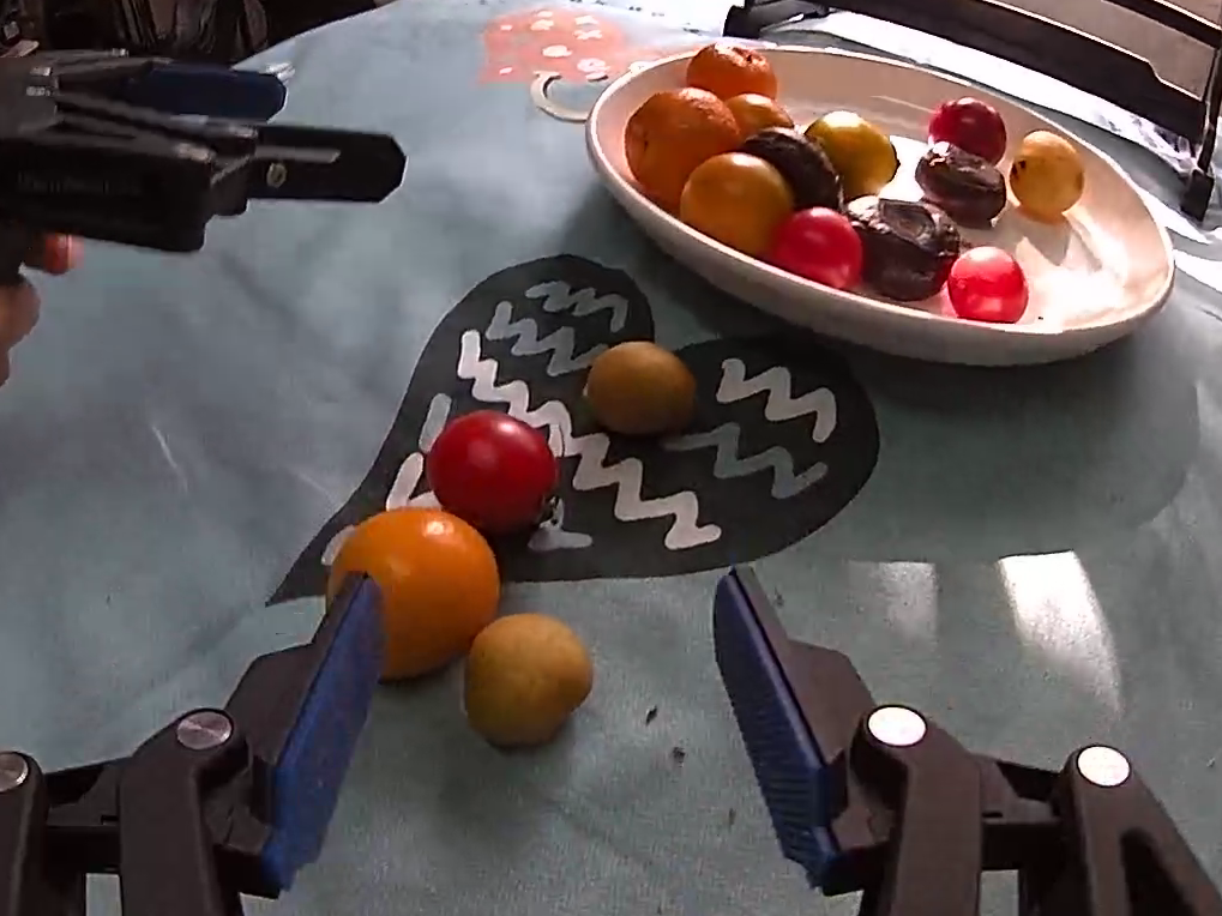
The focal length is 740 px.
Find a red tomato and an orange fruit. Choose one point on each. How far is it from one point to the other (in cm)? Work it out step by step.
Red tomato: pixel (493, 468), depth: about 17.3 cm
Orange fruit: pixel (733, 198), depth: about 23.2 cm
Offset in the image plane: about 11.0 cm
Depth offset = 23.2 - 17.3 = 5.9 cm
Distance = sqrt(offset in the image plane^2 + depth offset^2) = sqrt(11.0^2 + 5.9^2) = 12.5 cm
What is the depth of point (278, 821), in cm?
6.6
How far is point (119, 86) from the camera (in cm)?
18.4
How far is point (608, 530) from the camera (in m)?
0.186
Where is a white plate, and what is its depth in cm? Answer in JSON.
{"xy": [1100, 267], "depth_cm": 24.5}
